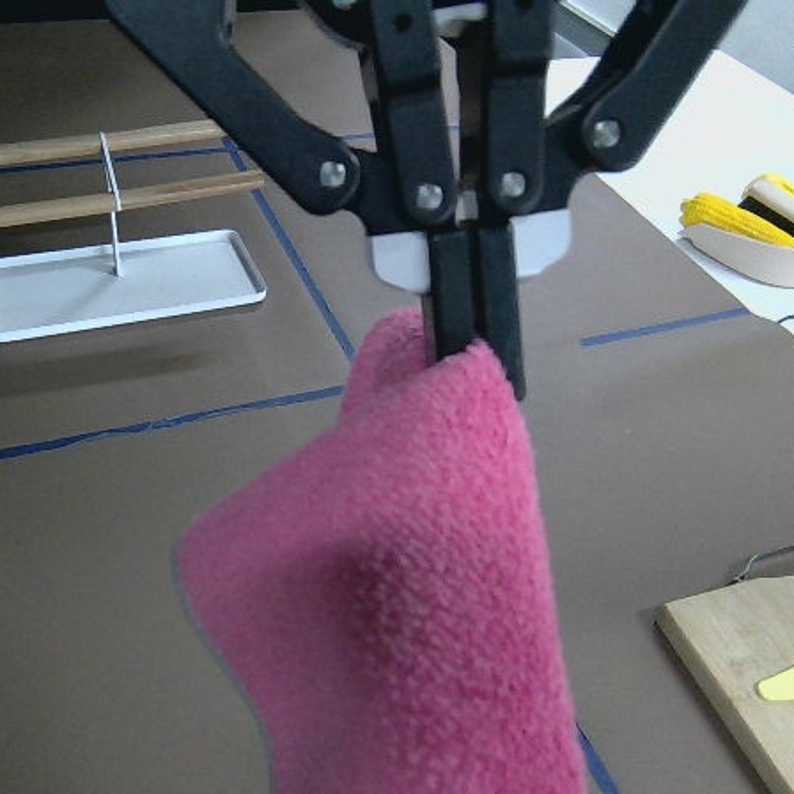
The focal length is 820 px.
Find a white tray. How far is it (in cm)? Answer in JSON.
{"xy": [45, 293], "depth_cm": 71.3}
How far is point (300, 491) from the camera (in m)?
0.171
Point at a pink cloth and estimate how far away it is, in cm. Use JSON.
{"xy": [369, 585], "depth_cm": 15.2}
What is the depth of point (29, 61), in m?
1.041
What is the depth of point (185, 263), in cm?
76.3
